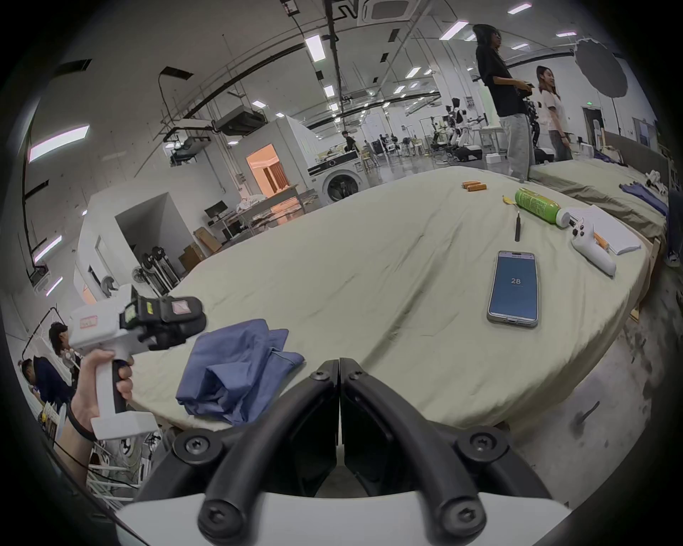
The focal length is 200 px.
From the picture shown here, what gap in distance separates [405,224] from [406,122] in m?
8.57

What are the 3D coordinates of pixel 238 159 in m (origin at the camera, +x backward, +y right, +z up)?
(-6.051, -3.792, 4.213)

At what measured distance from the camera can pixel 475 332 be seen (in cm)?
21.5

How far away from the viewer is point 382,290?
35.6 centimetres

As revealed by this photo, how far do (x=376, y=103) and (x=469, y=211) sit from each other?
875.4 centimetres

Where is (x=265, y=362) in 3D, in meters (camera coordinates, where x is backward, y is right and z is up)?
(-0.298, -0.125, -0.146)

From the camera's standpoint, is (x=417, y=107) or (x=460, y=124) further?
(x=417, y=107)

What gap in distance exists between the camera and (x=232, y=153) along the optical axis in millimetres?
5880

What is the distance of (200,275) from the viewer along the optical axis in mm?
1047

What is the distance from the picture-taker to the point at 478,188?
1.904 feet

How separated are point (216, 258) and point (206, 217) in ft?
18.52

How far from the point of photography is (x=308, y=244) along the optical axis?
0.70 m

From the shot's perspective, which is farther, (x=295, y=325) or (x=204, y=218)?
(x=204, y=218)

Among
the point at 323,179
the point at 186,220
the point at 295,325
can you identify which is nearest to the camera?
the point at 295,325

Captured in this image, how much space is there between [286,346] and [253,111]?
23.965 ft

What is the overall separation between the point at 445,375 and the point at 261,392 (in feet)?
0.83

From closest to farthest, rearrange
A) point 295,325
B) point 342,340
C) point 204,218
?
point 342,340 → point 295,325 → point 204,218

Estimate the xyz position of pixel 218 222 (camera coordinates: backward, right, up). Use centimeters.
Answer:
(-567.5, -400.1, 165.4)

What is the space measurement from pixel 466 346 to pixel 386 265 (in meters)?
0.24

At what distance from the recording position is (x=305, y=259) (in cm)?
59.9

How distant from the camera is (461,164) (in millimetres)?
3608

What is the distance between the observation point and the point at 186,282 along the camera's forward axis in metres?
1.08

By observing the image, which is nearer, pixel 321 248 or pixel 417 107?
pixel 321 248
